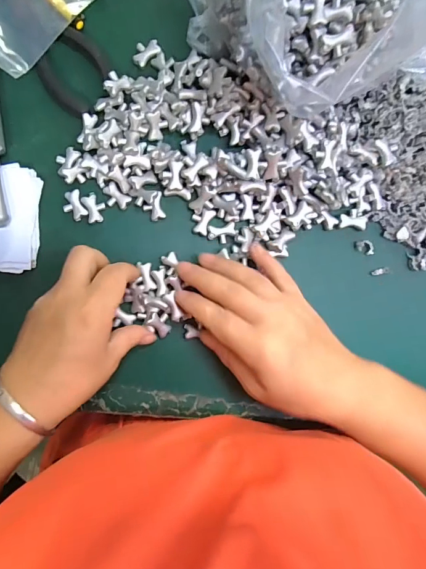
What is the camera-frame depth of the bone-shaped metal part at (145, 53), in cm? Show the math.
Edges: (133, 61), (157, 41)
Actual size parallel to the image plane ≈ 2.6 cm
Size in the image = sqrt((157 - 133)^2 + (61 - 41)^2) = 31 px
Focal length ≈ 350 px
Distance = focal length * actual size / size in the image = 350 * 2.6 / 31 = 29.4 cm
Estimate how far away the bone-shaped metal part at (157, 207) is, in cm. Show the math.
Edges: (155, 191), (160, 219)
Actual size parallel to the image plane ≈ 2.3 cm
Size in the image = sqrt((160 - 155)^2 + (219 - 191)^2) = 28 px
Distance = focal length * actual size / size in the image = 350 * 2.3 / 28 = 28.7 cm
